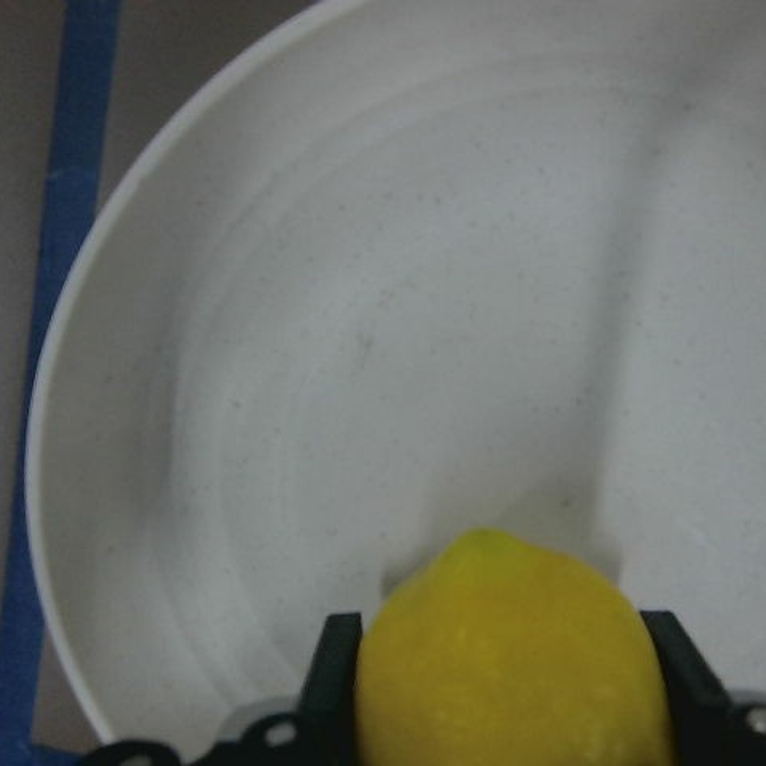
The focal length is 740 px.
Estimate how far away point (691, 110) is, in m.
0.134
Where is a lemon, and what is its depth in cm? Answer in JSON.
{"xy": [506, 655], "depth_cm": 12.2}
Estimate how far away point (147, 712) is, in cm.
14.6
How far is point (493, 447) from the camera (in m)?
0.153
